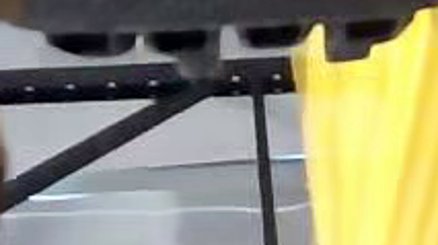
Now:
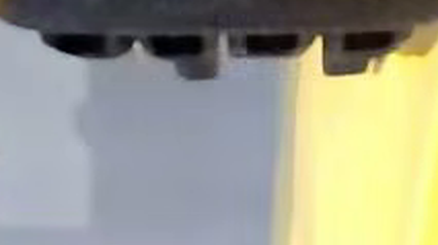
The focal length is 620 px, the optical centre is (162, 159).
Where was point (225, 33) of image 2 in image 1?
on the gripper
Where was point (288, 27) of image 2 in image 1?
on the gripper
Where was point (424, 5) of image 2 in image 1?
on the gripper
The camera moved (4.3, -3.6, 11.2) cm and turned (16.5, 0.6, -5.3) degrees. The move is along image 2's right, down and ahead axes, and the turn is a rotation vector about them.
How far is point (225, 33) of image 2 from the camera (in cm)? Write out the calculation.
Match in image 1: it moves with the camera, so can't triangulate
Estimated depth ≈ 8.1 cm
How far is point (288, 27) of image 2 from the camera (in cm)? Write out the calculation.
Match in image 1: it moves with the camera, so can't triangulate
Estimated depth ≈ 7.8 cm
